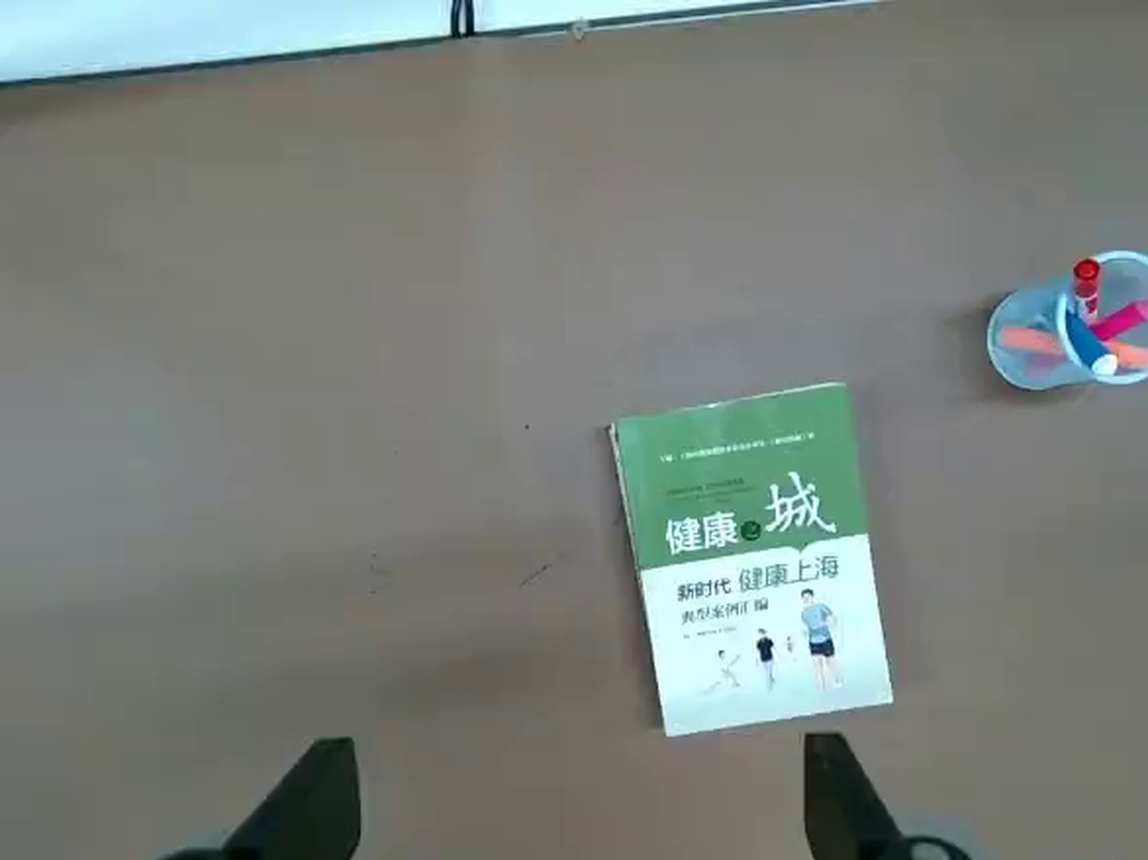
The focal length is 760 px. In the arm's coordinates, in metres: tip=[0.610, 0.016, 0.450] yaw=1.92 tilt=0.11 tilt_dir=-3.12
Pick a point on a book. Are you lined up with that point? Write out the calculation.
Book: pixel (741, 490)
Where the gripper would land: (601, 536)
Error right in the picture ≈ 0.103 m
Error up in the picture ≈ 0.036 m
Picture right, in the arm's axes = (cos(yaw), sin(yaw)) = (cos(1.92), sin(1.92)) = (-0.342, 0.940)
Picture up, in the arm's axes = (-sin(yaw), cos(yaw)) = (-0.940, -0.342)
Move = error right × picture right + error up × picture up = 0.103 × (-0.342, 0.940) + 0.036 × (-0.940, -0.342) = (-0.069, 0.085) m
New position = tip + move = (0.610, 0.016) + (-0.069, 0.085) = (0.541, 0.101) m
Distance to move = √((-0.069)² + 0.085²) = 0.109 m
Lined up (within 0.02 m)? 0.109 ≥ 0.02, so no
